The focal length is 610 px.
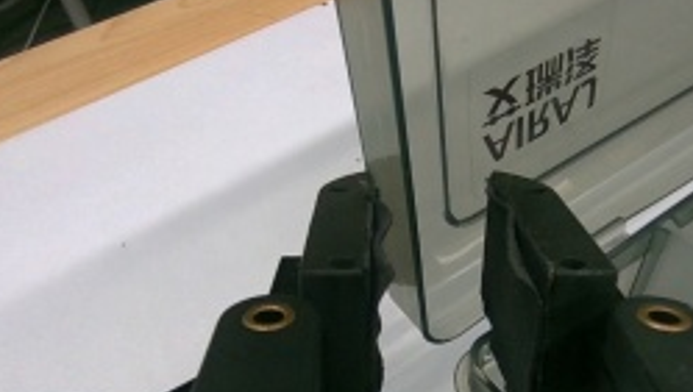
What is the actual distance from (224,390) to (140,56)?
262mm

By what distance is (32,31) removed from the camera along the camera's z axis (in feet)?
5.30

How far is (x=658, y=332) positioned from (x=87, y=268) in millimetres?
157

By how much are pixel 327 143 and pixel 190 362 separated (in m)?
0.09

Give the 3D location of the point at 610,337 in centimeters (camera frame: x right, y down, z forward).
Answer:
(3.3, 1.7, 7.1)

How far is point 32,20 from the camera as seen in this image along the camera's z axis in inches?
65.05

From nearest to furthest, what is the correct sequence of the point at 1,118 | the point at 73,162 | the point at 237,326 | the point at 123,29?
the point at 237,326 < the point at 73,162 < the point at 1,118 < the point at 123,29

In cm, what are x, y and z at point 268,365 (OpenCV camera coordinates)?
(-0.9, 1.9, 6.6)

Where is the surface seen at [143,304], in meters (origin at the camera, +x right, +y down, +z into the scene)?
(-0.055, 0.030, 0.166)

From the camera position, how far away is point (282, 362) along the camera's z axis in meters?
0.07

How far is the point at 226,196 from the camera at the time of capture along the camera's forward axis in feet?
0.63

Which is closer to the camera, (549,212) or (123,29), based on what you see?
(549,212)

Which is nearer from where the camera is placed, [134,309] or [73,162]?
[134,309]

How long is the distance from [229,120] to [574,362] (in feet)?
0.55

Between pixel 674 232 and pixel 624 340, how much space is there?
0.166 feet

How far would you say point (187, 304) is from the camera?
16.4 cm

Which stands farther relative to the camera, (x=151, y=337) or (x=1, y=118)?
(x=1, y=118)

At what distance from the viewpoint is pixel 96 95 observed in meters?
0.28

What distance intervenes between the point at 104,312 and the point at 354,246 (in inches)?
4.17

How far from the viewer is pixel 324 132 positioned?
209mm

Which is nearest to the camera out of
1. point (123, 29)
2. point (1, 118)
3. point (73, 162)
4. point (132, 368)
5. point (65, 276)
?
point (132, 368)

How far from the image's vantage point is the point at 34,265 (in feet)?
0.59

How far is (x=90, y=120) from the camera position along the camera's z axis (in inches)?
9.01
